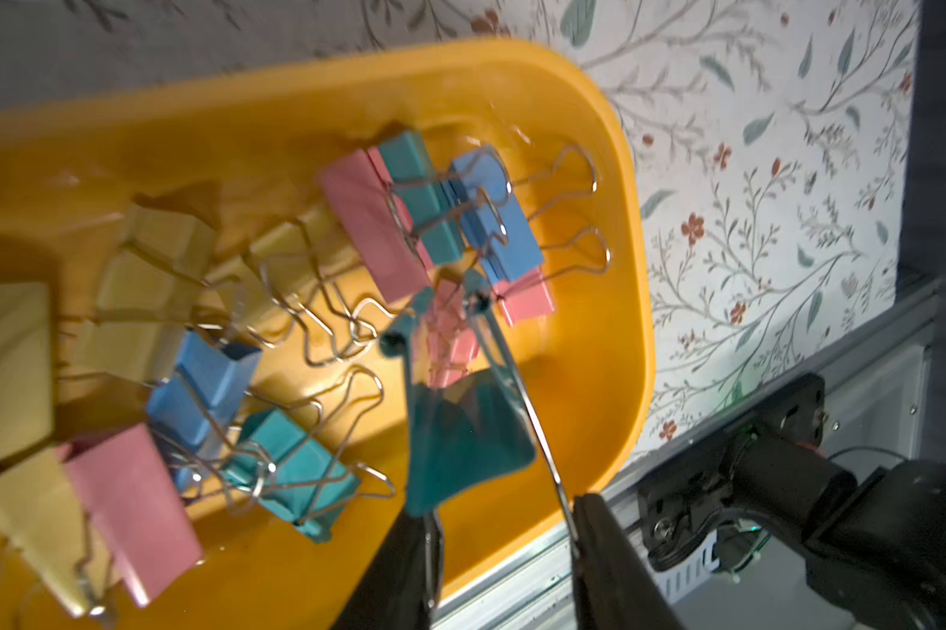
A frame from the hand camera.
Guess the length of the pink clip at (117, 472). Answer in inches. 1.9 inches
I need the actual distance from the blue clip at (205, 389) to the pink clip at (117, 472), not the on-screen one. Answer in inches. 1.2 inches
